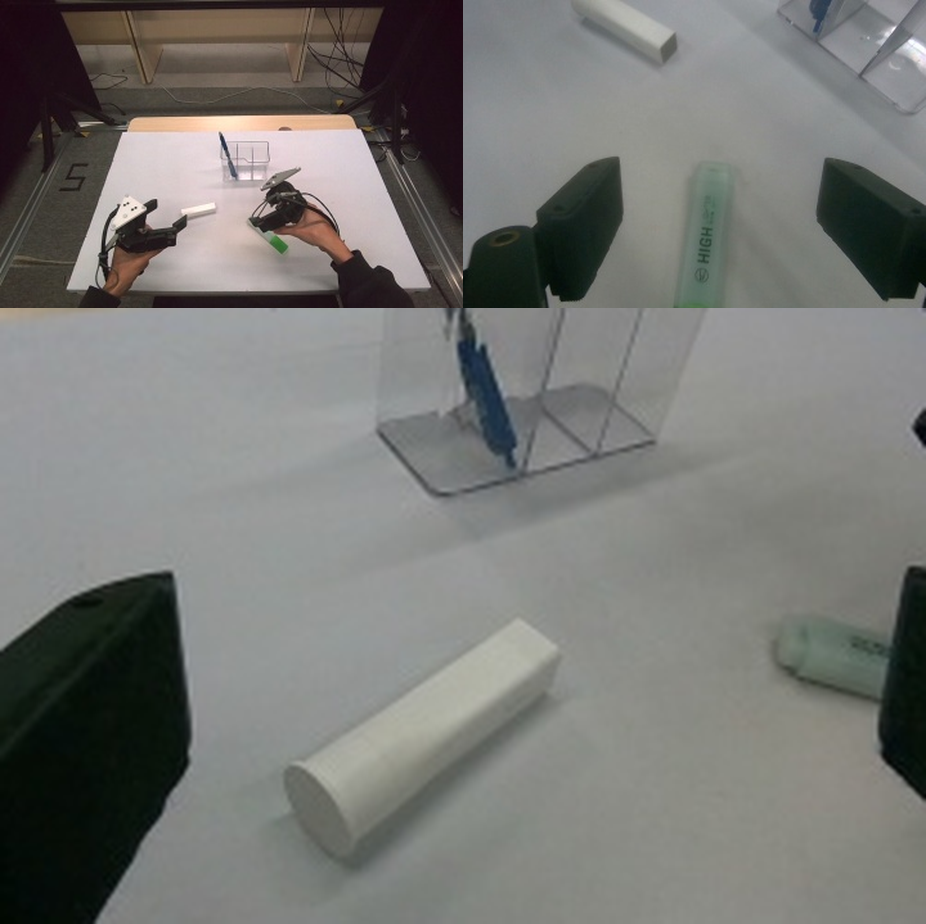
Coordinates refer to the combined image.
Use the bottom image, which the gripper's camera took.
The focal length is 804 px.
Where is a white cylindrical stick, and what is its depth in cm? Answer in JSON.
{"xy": [426, 734], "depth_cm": 21.5}
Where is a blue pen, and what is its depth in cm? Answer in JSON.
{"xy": [451, 310], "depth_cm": 28.3}
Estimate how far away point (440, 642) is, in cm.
26.9
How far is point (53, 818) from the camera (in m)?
0.065
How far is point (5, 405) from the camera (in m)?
0.331
